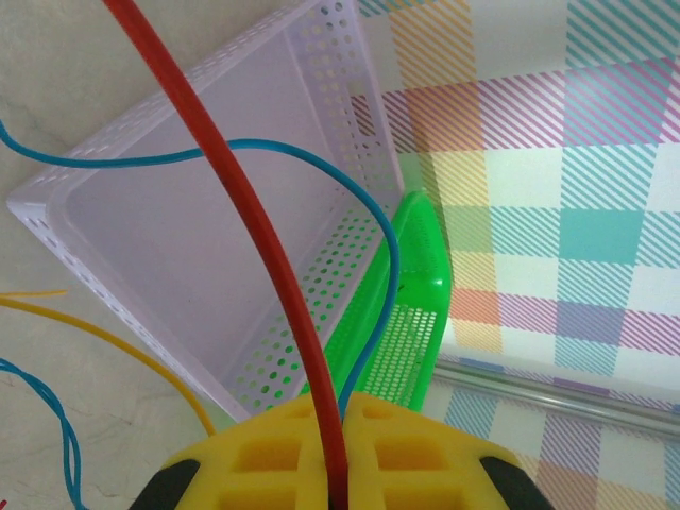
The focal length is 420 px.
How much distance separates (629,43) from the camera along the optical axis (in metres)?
0.380

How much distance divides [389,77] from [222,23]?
219 millimetres

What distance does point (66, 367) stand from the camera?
279 millimetres

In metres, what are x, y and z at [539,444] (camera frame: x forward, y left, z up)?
(0.743, -0.369, -0.339)

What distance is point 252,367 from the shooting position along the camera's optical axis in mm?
397

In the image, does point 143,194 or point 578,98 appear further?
point 578,98

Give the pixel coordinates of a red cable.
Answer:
[245, 213]

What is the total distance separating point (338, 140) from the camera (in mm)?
500

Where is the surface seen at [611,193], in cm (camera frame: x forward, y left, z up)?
(48.3, -32.4, 7.3)

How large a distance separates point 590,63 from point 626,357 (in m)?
0.474

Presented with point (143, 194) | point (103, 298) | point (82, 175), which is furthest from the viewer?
point (143, 194)

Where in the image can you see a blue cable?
[391,239]

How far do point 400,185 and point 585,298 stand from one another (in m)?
0.336

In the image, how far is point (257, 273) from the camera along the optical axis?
0.427 metres

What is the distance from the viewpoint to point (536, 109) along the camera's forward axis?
0.456 metres

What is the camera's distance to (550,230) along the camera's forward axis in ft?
1.813

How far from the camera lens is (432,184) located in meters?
0.588

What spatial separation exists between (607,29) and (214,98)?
36.3 cm

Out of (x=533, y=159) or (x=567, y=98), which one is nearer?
(x=567, y=98)
